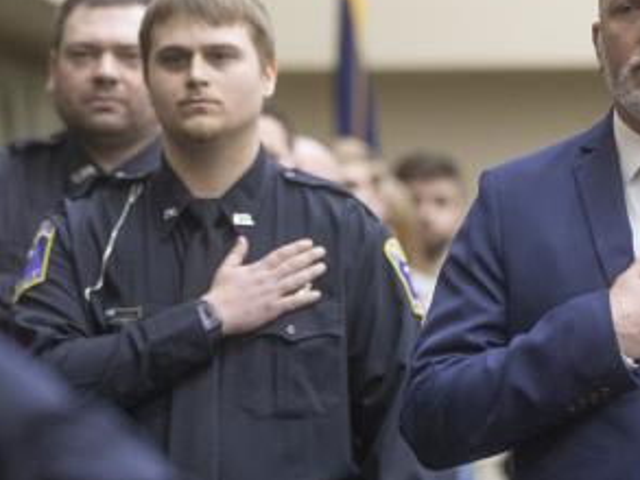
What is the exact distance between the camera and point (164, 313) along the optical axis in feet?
23.1

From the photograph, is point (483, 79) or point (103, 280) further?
point (483, 79)

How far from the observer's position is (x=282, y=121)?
1134 centimetres

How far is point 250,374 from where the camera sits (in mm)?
7066

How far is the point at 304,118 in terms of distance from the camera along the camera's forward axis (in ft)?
60.8

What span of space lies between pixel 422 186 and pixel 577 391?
8.85 m

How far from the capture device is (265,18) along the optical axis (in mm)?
7612

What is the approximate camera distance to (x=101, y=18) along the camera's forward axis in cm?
885

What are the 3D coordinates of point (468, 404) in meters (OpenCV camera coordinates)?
(0.18, 0.20, 6.05)

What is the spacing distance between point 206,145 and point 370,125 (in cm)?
874

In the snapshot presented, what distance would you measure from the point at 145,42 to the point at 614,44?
1303 millimetres

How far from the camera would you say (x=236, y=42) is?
7379mm

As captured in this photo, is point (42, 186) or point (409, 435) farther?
point (42, 186)

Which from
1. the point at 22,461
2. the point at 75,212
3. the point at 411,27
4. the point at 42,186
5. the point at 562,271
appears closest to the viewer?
the point at 22,461

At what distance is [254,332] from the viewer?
23.3ft

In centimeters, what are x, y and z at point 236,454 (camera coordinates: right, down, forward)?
(-12, 30, 700)

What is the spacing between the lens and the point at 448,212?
578 inches

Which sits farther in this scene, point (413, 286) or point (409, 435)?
point (413, 286)

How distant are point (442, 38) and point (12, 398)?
15.2m

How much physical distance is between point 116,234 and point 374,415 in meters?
0.47

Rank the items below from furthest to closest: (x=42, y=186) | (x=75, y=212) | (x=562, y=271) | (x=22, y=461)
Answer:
(x=42, y=186)
(x=75, y=212)
(x=562, y=271)
(x=22, y=461)

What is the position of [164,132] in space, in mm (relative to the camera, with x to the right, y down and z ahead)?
(-229, -159, 7402)

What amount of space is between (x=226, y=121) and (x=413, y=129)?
11.3 m
